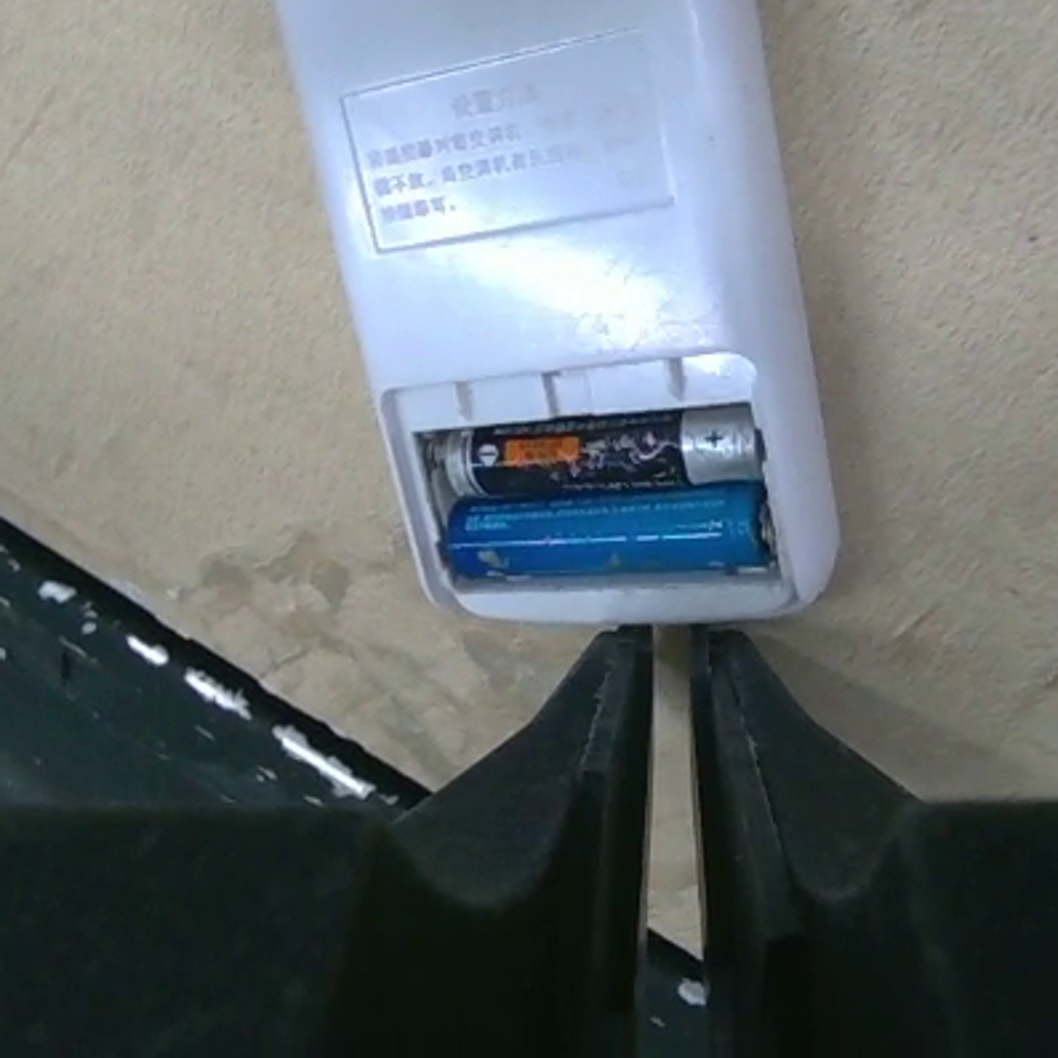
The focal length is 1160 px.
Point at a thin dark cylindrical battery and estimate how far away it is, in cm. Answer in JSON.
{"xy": [670, 446], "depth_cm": 13.5}
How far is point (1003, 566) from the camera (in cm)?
13.9
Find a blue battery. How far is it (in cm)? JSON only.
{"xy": [662, 531], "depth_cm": 13.6}
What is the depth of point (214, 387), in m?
0.17
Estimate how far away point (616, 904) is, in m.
0.10
